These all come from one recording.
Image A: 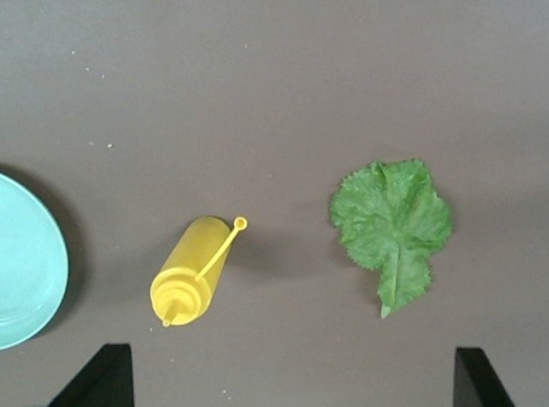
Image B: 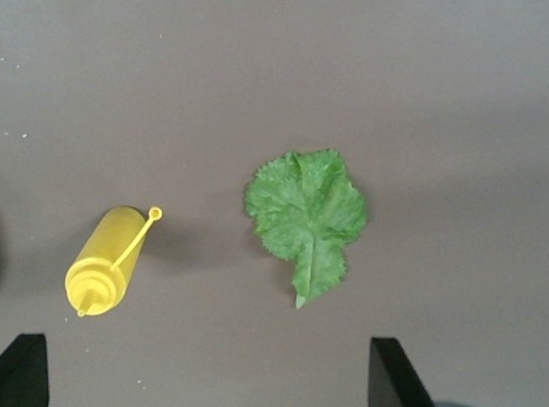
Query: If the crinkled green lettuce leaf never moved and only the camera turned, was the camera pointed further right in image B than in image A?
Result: yes
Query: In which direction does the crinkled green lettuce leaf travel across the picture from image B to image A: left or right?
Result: right
